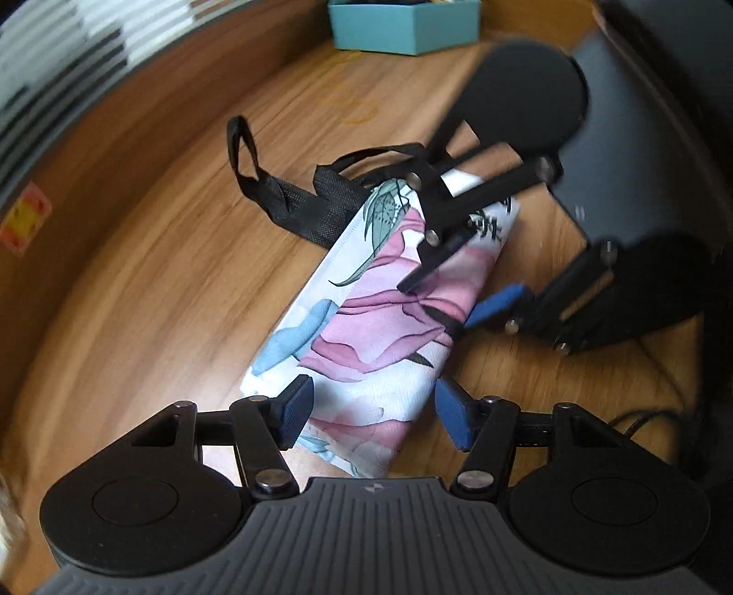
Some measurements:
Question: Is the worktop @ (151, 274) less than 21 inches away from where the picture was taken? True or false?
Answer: True.

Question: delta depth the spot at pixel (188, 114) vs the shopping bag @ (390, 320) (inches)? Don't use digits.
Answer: Six inches.

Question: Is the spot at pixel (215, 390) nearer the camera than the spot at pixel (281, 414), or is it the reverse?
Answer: The spot at pixel (281, 414).

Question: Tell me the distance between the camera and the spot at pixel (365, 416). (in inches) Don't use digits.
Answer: Six inches.

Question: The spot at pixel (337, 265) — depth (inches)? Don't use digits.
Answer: Eight inches.

